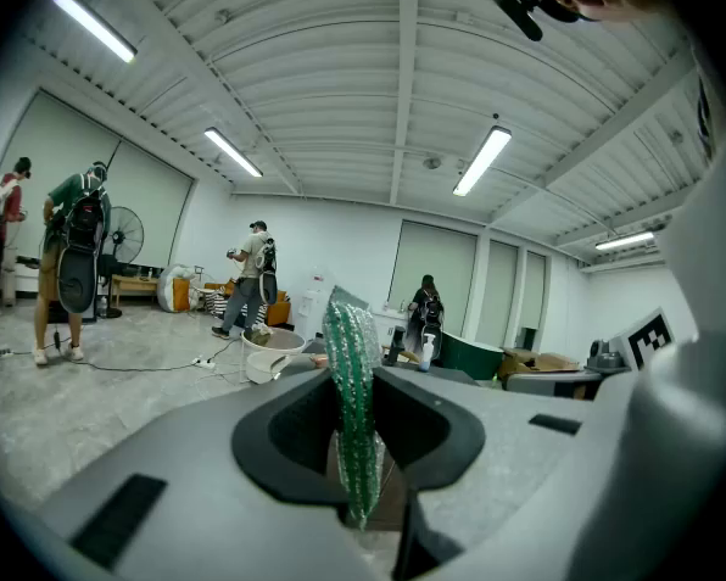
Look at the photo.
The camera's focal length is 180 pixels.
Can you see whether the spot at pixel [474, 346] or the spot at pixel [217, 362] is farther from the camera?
spot at pixel [474, 346]
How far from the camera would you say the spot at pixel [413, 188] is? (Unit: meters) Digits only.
2.88
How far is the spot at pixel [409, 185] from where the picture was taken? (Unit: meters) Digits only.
2.82
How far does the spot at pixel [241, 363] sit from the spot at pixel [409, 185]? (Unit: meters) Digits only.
3.54
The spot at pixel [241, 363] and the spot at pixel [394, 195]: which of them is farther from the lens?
spot at pixel [394, 195]
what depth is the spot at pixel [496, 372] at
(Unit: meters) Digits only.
2.68
